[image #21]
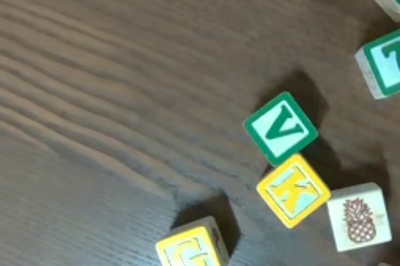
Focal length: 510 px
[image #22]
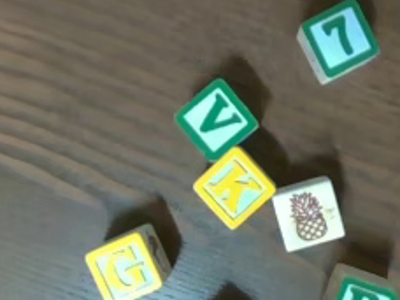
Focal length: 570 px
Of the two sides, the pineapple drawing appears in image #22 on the right.
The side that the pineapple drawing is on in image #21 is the right.
